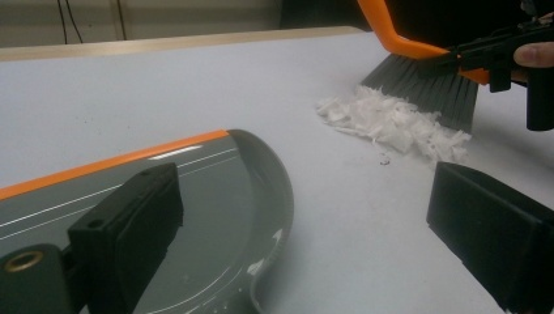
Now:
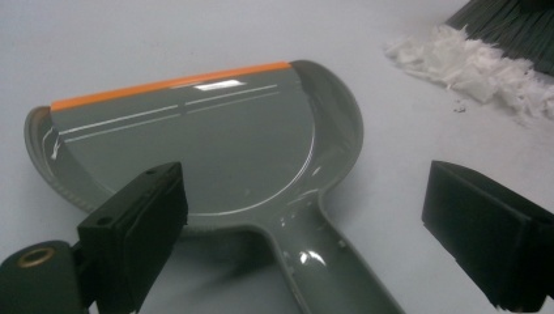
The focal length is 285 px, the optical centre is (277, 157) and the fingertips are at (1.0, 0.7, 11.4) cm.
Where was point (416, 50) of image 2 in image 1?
[343, 109]
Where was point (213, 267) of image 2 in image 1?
out of view
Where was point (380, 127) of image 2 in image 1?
[315, 188]
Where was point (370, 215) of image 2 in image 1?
[308, 283]
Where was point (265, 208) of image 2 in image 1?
[201, 299]
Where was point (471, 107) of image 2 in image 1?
[394, 159]
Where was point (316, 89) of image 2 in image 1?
[252, 157]
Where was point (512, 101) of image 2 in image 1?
[426, 150]
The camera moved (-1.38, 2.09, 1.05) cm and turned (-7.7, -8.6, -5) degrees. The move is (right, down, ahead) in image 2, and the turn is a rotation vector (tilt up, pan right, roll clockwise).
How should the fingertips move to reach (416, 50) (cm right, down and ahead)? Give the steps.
Match in image 1: (343, 109)
Lens distortion: small
Corrected for the turn = (343, 109) rotated by (7.7, 8.6, 5) degrees = (399, 73)
Disparity in y = 73 − 50 = 23 px
Pixels from centre = 73 − 157 = -84 px
Depth = (focal length × move down − pixels from centre × move ahead) ÷ disparity = (285 × 2.09 − (-84) × 1.05) ÷ 23 = (595.65 − (-88.2)) ÷ 23 = 683.85 ÷ 23 = 29.7 cm
Right of the camera = (x − centre x) × depth ÷ focal length = (416 − 277) × 29.7 ÷ 285 = 14.5 cm
Down from the camera = (y − centre y) × depth ÷ focal length = (50 − 157) × 29.7 ÷ 285 = -11.2 cm
Offset = (right, down, depth) − fingertips = (14.5, -11.2, 29.7) − (1.0, 0.7, 11.4) = (13.5, -11.9, 18.3) cm
Between the fingers? no
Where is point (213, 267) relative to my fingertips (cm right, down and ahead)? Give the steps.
Match in image 1: out of view, so can't triangulate
Estimated depth ≈ 13.2 cm
Right of the camera = (x − centre x) × depth ÷ focal length = (213 − 277) × 13.2 ÷ 285 = -3.0 cm
Down from the camera = (y − centre y) × depth ÷ focal length = (267 − 157) × 13.2 ÷ 285 = 5.1 cm
Offset = (right, down, depth) − fingertips = (-3.0, 5.1, 13.2) − (1.0, 0.7, 11.4) = (-4.0, 4.4, 1.8) cm
Between the fingers? no
